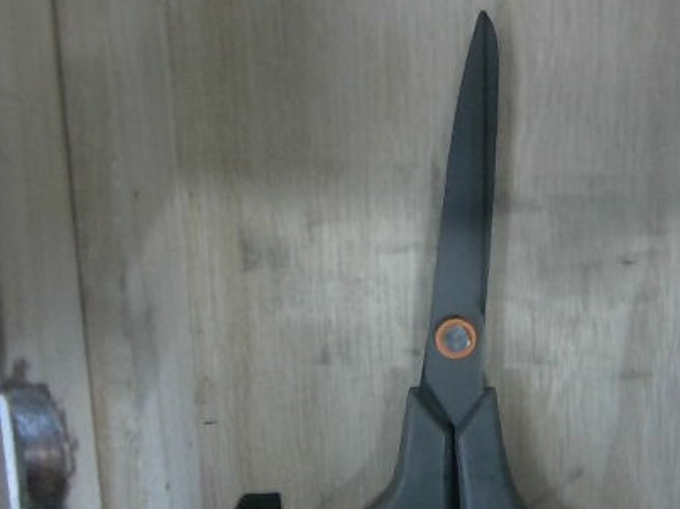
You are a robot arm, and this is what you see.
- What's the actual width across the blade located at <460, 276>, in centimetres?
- 1.3 centimetres
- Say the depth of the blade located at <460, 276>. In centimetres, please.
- 20.1 centimetres
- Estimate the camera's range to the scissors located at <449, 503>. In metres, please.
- 0.207 metres
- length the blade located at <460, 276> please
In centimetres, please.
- 9.6 centimetres
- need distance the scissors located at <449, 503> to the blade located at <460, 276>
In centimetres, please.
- 6.1 centimetres
